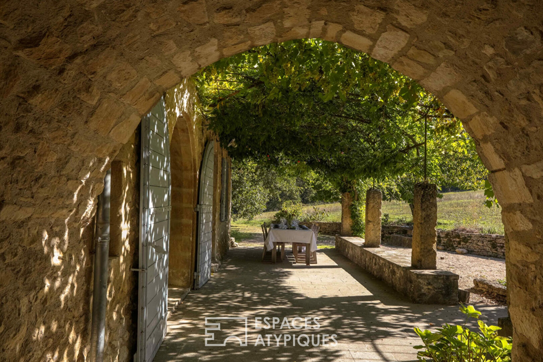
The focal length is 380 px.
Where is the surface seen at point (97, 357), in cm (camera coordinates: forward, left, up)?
(230, 106, -107)

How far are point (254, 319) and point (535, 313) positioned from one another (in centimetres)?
346

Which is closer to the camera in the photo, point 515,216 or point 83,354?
point 515,216

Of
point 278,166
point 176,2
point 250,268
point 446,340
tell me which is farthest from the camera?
point 278,166

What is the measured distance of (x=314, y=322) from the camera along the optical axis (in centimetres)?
467

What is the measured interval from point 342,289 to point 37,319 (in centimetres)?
555

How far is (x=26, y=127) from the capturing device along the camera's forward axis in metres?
1.39

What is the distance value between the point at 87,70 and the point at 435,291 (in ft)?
18.7

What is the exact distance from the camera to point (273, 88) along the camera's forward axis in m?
4.50

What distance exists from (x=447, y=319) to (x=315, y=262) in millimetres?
4418

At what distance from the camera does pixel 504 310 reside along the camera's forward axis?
5.54 metres

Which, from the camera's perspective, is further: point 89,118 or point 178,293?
point 178,293

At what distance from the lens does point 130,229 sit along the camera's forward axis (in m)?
3.15

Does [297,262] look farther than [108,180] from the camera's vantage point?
Yes

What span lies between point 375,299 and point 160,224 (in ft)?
12.2

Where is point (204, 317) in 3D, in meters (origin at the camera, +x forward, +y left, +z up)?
(4.69, 0.82, -1.68)

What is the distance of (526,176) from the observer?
5.45ft

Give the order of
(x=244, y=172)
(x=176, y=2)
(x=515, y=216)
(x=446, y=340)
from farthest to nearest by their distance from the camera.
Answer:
(x=244, y=172)
(x=446, y=340)
(x=515, y=216)
(x=176, y=2)

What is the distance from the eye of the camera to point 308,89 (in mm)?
6969

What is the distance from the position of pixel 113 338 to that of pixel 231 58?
8.18 feet

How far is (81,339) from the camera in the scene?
2205mm

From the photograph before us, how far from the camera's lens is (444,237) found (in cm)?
1341

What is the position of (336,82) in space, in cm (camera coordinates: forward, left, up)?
(355, -61, 92)
